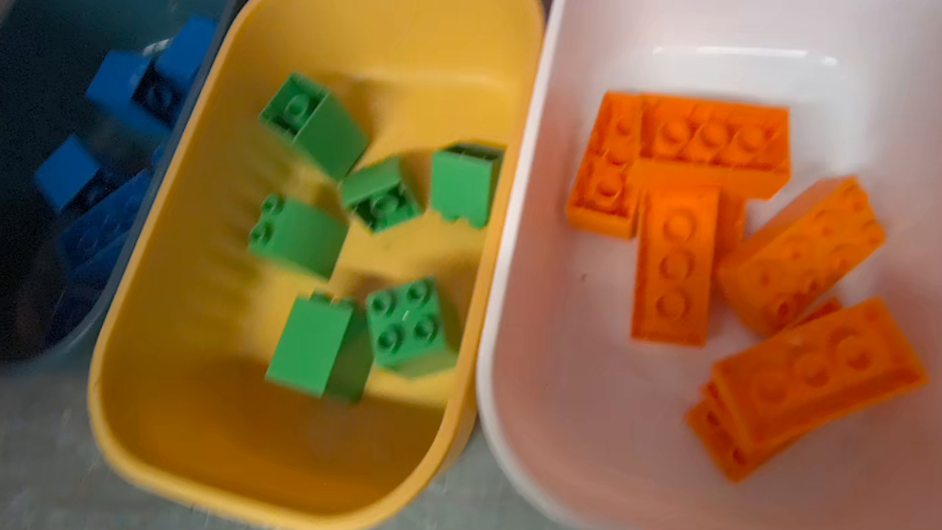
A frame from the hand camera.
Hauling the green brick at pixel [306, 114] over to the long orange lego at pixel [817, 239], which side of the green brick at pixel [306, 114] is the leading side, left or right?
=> Right
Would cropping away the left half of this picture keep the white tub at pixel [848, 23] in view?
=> Yes
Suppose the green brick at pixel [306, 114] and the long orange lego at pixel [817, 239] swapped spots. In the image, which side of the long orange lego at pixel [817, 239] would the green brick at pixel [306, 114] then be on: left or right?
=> Right
